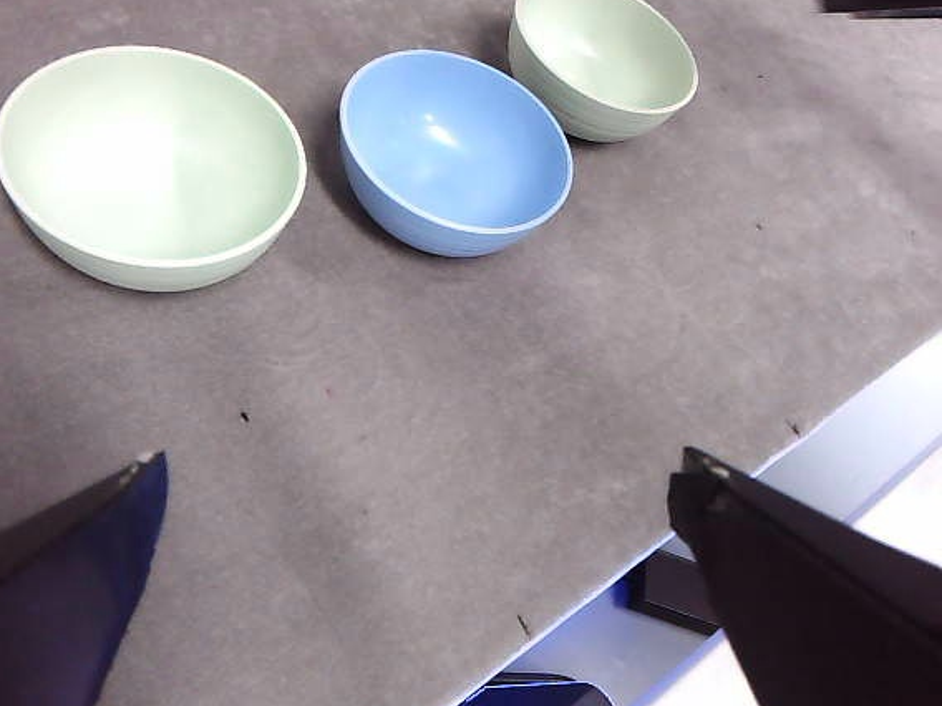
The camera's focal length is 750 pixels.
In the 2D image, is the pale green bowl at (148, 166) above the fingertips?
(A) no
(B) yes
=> (B) yes
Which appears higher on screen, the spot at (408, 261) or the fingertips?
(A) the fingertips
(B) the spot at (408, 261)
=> (B) the spot at (408, 261)
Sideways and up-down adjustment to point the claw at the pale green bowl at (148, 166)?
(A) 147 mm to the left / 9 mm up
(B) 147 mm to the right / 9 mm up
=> (A) 147 mm to the left / 9 mm up
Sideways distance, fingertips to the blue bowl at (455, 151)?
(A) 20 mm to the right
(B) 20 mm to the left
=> (A) 20 mm to the right
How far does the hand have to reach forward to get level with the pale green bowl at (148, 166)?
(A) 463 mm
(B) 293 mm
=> (B) 293 mm
